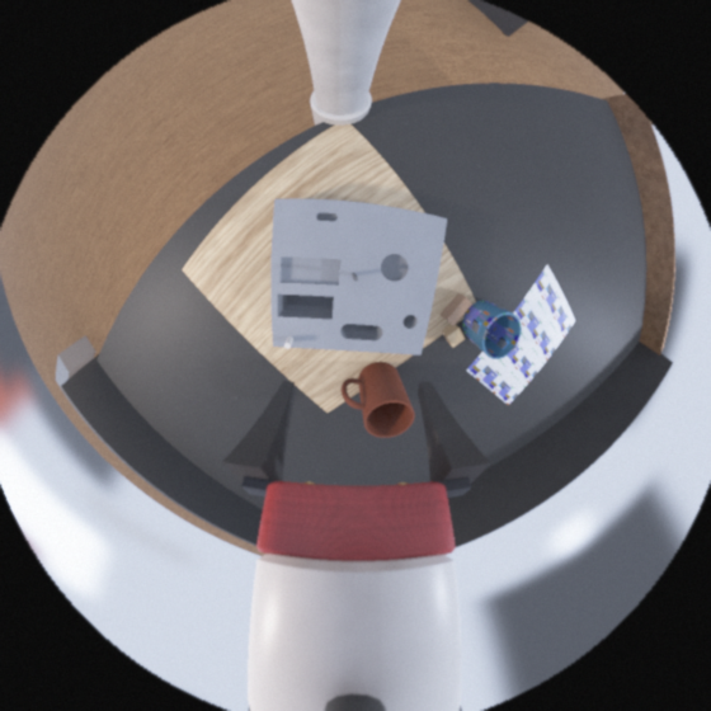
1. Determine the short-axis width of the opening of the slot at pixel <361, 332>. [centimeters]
2.3
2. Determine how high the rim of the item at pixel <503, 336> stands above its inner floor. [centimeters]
7.0
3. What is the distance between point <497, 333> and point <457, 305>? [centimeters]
11.7
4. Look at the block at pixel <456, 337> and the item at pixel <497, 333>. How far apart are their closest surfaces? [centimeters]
1.1
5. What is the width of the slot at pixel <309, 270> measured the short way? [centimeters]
3.4
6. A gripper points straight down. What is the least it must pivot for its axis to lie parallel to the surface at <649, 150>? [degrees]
0
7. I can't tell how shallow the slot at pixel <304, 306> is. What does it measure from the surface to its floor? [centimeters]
6.3
